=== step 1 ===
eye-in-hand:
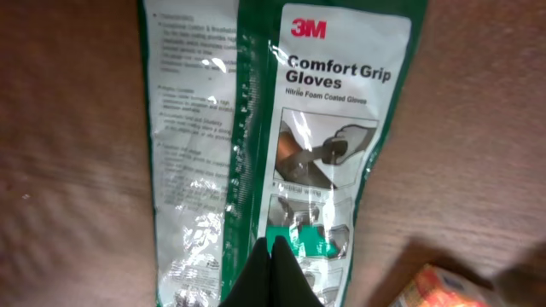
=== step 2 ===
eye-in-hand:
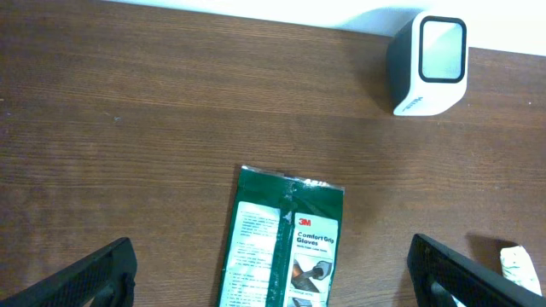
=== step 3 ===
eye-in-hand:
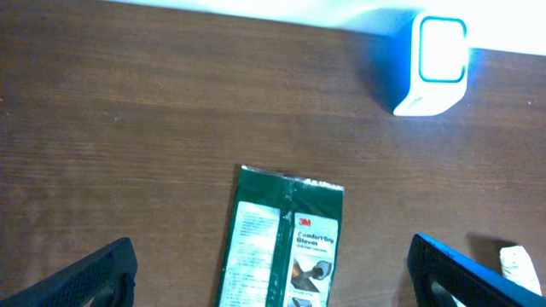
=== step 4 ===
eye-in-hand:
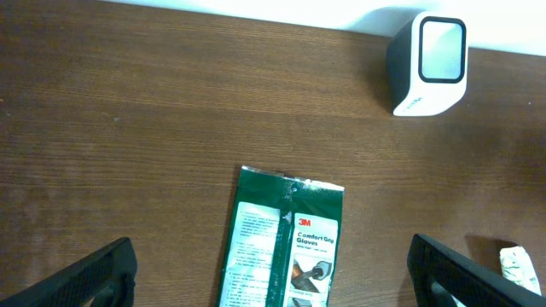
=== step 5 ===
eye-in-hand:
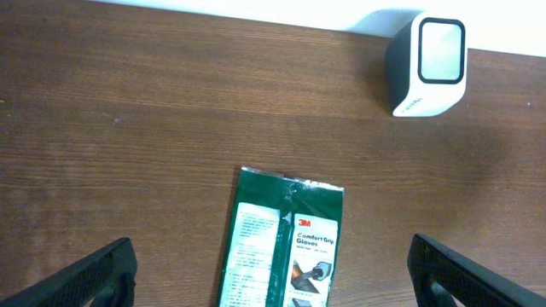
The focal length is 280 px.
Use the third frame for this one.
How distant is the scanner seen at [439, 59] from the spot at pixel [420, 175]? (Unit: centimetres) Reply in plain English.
Straight line: 16 cm.
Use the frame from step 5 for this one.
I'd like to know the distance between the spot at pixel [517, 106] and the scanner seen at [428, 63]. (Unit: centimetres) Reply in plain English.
Straight line: 25 cm.
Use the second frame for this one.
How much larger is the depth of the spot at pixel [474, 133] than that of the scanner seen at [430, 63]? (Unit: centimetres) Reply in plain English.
by 8 cm
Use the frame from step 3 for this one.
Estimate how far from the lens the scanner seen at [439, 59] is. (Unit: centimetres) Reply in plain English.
Somewhere near 37 cm.
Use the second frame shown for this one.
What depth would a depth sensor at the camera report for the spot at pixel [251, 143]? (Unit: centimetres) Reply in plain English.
The depth is 36 cm.
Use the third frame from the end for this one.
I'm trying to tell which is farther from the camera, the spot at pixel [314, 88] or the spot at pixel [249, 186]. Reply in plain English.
the spot at pixel [314, 88]
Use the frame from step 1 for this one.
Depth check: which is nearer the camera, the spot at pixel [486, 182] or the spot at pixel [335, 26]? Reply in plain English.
Looks like the spot at pixel [335, 26].
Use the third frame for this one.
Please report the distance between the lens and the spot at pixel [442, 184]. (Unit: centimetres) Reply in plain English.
Close to 40 cm.
